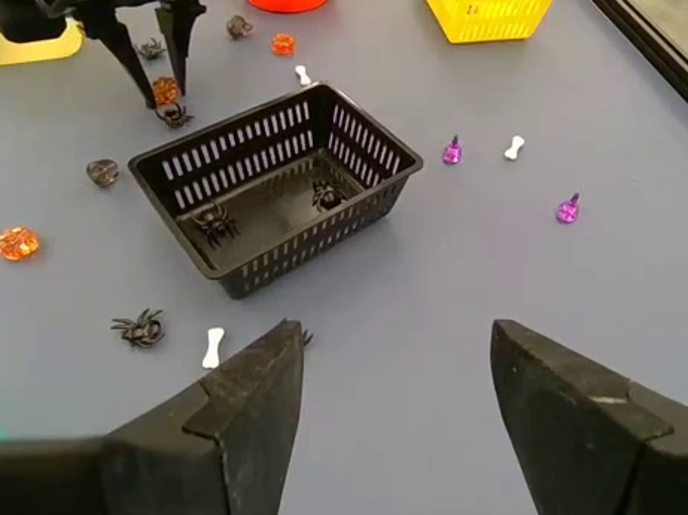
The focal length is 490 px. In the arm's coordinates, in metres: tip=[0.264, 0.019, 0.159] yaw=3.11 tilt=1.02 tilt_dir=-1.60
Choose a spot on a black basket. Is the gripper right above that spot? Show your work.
Black basket: pixel (246, 167)
Spot straight below the gripper: (373, 507)
Error right in the image ≈ -0.088 m
Error up in the image ≈ 0.216 m
Image right, in the arm's axes = (cos(yaw), sin(yaw)) = (cos(3.11), sin(3.11)) = (-1.000, 0.032)
Image up, in the arm's axes = (-sin(yaw), cos(yaw)) = (-0.032, -1.000)
Move = error right * image right + error up * image up = -0.088 * (-1.000, 0.032) + 0.216 * (-0.032, -1.000) = (0.081, -0.219) m
Target = tip + move = (0.264, 0.019) + (0.081, -0.219) = (0.345, -0.200) m
Length of the move = sqrt(0.081^2 + (-0.219)^2) = 0.233 m
Lined up (within 0.02 m)? 0.233 >= 0.02, so no
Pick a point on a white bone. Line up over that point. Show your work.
White bone: pixel (216, 332)
Spot straight below the gripper: (373, 507)
Error right in the image ≈ -0.092 m
Error up in the image ≈ 0.092 m
Image right, in the arm's axes = (cos(yaw), sin(yaw)) = (cos(3.11), sin(3.11)) = (-1.000, 0.032)
Image up, in the arm's axes = (-sin(yaw), cos(yaw)) = (-0.032, -1.000)
Move = error right * image right + error up * image up = -0.092 * (-1.000, 0.032) + 0.092 * (-0.032, -1.000) = (0.089, -0.095) m
Target = tip + move = (0.264, 0.019) + (0.089, -0.095) = (0.353, -0.076) m
Length of the move = sqrt(0.089^2 + (-0.095)^2) = 0.130 m
Already lined up (within 0.02 m)? 0.130 >= 0.02, so no
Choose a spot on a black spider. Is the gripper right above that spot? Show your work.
Black spider: pixel (143, 332)
Spot straight below the gripper: (373, 507)
Error right in the image ≈ -0.135 m
Error up in the image ≈ 0.092 m
Image right, in the arm's axes = (cos(yaw), sin(yaw)) = (cos(3.11), sin(3.11)) = (-1.000, 0.032)
Image up, in the arm's axes = (-sin(yaw), cos(yaw)) = (-0.032, -1.000)
Move = error right * image right + error up * image up = -0.135 * (-1.000, 0.032) + 0.092 * (-0.032, -1.000) = (0.132, -0.096) m
Target = tip + move = (0.264, 0.019) + (0.132, -0.096) = (0.396, -0.077) m
Length of the move = sqrt(0.132^2 + (-0.096)^2) = 0.163 m
Lined up (within 0.02 m)? 0.163 >= 0.02, so no
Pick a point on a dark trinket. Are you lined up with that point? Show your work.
Dark trinket: pixel (325, 192)
Spot straight below the gripper: (373, 507)
Error right in the image ≈ -0.032 m
Error up in the image ≈ 0.210 m
Image right, in the arm's axes = (cos(yaw), sin(yaw)) = (cos(3.11), sin(3.11)) = (-1.000, 0.032)
Image up, in the arm's axes = (-sin(yaw), cos(yaw)) = (-0.032, -1.000)
Move = error right * image right + error up * image up = -0.032 * (-1.000, 0.032) + 0.210 * (-0.032, -1.000) = (0.025, -0.211) m
Target = tip + move = (0.264, 0.019) + (0.025, -0.211) = (0.289, -0.192) m
Length of the move = sqrt(0.025^2 + (-0.211)^2) = 0.212 m
Lined up (within 0.02 m)? 0.212 >= 0.02, so no
